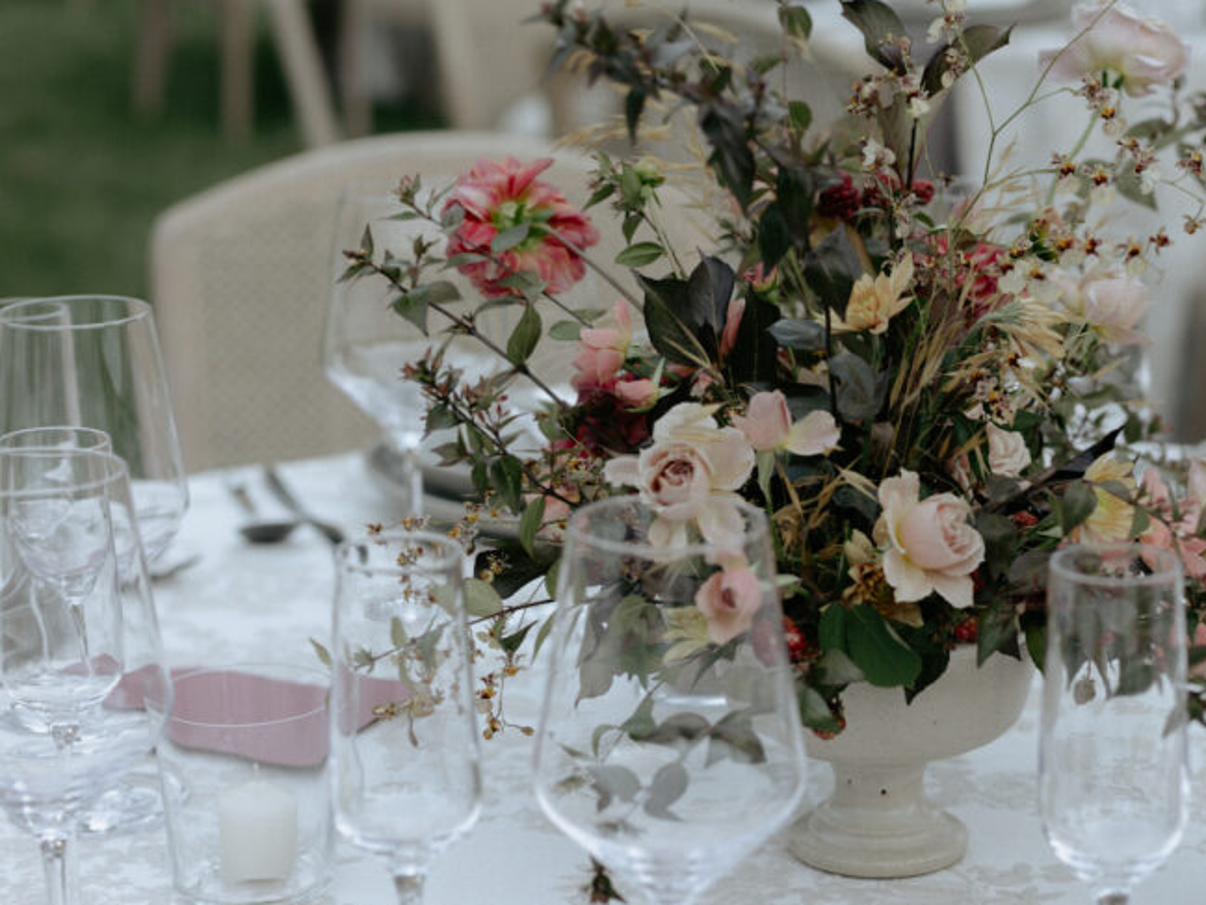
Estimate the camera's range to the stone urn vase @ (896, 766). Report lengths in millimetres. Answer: 1521 millimetres
